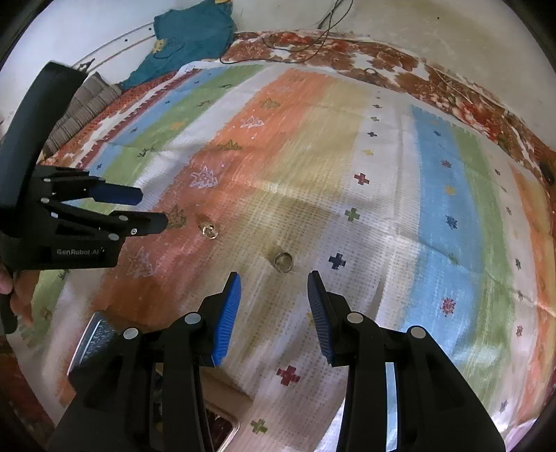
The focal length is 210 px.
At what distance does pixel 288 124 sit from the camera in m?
0.32

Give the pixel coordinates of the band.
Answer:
(283,261)

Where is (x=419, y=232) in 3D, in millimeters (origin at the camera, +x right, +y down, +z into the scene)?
(165, 6, 209)

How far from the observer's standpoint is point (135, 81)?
1.718 ft

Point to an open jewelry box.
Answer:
[94, 342]

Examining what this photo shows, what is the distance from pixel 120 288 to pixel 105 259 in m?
0.14

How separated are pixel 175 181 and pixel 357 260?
9.73 inches

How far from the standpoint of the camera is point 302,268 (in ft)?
0.65

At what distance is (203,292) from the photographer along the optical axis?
0.631ft

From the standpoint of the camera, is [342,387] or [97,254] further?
[342,387]

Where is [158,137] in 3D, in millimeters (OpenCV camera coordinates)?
(-218, -165, 322)

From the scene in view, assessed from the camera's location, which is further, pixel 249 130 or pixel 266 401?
pixel 249 130

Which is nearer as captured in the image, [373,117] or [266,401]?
[266,401]

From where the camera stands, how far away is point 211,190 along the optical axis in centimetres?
25.5

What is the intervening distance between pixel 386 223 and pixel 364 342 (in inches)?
7.28

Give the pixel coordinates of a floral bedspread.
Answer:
(382, 66)

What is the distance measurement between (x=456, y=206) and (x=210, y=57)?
0.81 m

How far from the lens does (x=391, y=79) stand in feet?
1.41

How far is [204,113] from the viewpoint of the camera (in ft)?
1.14

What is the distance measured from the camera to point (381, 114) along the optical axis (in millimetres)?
336
